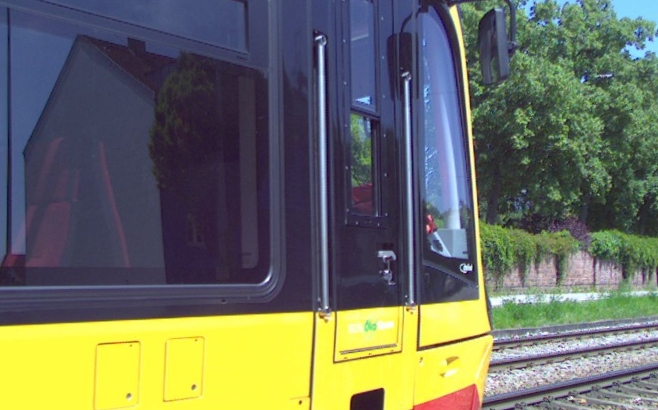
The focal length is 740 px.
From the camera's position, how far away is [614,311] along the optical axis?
21155mm

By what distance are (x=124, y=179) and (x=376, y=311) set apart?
4.34ft

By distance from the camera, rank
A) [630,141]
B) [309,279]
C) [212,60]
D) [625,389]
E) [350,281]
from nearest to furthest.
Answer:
[212,60] < [309,279] < [350,281] < [625,389] < [630,141]

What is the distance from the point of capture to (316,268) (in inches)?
118

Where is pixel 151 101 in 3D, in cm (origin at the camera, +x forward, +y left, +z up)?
(340, 84, 47)

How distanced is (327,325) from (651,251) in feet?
143

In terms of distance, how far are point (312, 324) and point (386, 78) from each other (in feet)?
4.33

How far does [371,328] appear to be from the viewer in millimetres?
3426

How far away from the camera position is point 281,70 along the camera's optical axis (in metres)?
2.89

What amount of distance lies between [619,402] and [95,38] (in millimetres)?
8200

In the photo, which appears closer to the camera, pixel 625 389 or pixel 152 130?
pixel 152 130

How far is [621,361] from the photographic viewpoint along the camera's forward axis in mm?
12670

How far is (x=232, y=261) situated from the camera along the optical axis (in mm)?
2676

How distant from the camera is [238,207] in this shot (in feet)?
8.77

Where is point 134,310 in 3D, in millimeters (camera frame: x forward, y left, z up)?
(2222, 610, -314)

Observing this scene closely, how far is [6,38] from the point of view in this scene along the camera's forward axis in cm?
207

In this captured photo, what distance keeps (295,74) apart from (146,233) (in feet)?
3.19

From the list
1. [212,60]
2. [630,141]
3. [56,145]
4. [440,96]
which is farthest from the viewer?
[630,141]

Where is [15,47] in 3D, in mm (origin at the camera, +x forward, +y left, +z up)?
(2115, 934, 458)

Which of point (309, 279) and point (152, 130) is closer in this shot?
point (309, 279)

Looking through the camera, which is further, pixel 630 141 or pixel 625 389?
pixel 630 141

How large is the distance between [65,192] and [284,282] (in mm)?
984

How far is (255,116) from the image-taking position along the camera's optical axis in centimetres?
283
